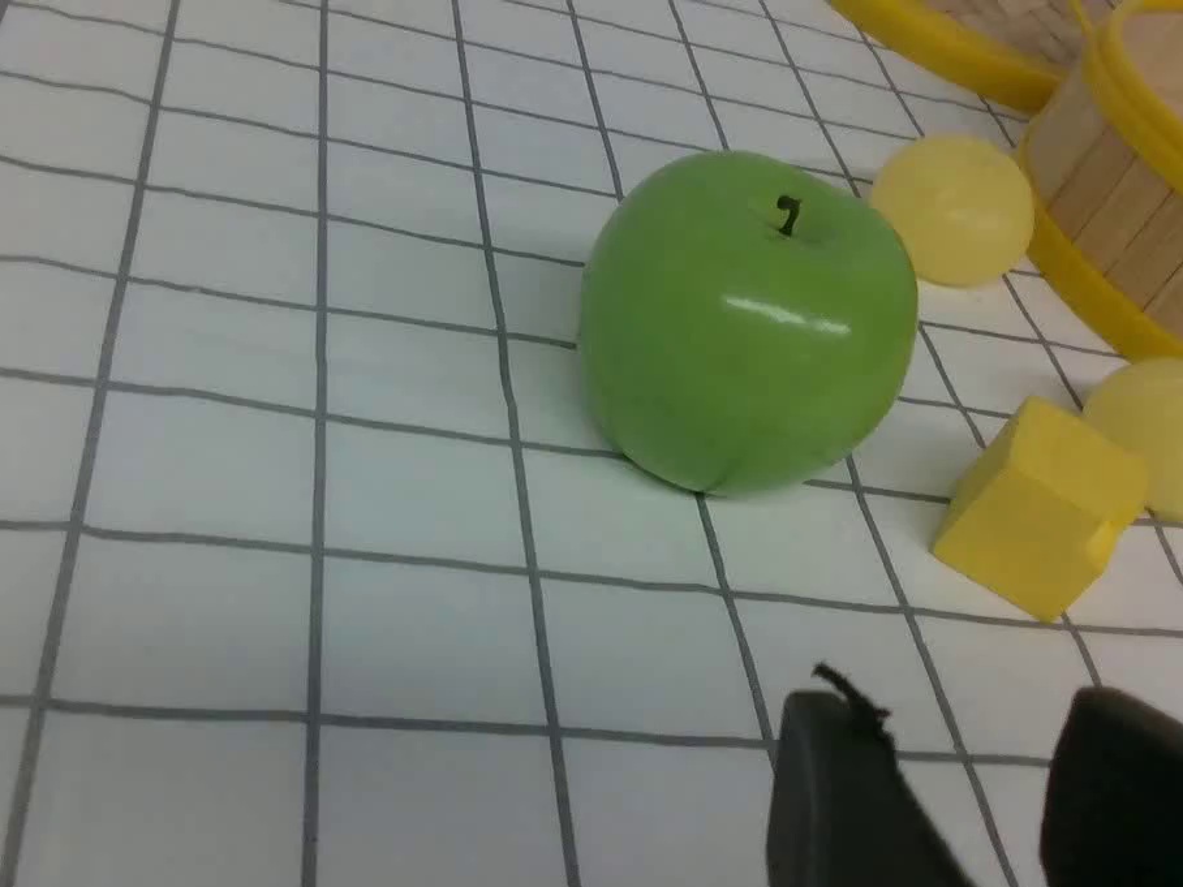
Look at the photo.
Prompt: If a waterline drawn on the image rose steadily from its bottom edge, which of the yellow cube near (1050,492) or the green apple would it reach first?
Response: the yellow cube

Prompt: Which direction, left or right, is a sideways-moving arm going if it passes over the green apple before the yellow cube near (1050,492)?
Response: right

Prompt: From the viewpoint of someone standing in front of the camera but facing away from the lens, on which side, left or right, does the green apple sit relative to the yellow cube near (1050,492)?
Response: left

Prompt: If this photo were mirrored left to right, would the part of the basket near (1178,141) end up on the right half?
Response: no

